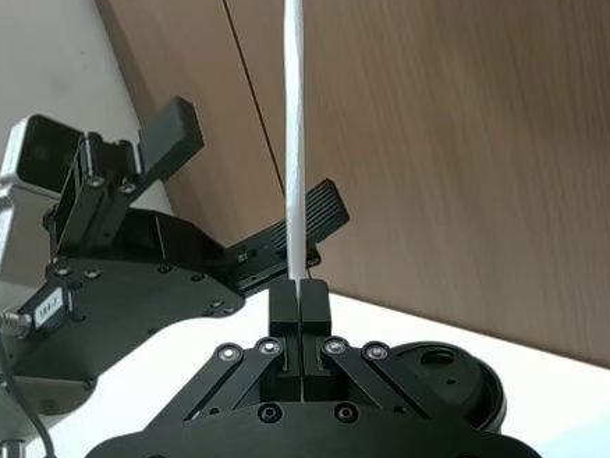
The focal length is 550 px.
Query: Could you tell me how far apart the spot at pixel column 525, row 384 and the spot at pixel column 360, row 220 really are, in meters? Roughly is fine.
Result: Looks like 0.22 m.
Query: Could you estimate how much farther the spot at pixel column 262, row 25 is from the camera than the spot at pixel column 410, row 386, in meters? Roughly is fine.
Result: Roughly 0.42 m farther from the camera.
Query: How far does the camera sit from the spot at pixel column 236, row 263, in meters? Roughly is fine.
Result: About 0.24 m from the camera.
Query: Q: distance between the spot at pixel column 485, row 273 and the spot at pixel column 410, row 386, in meters? Roughly is fine.
Result: That's roughly 0.36 m.
Query: Find the depth of the spot at pixel column 485, row 273. Answer in meters. Roughly is fine.
Result: Around 0.48 m.
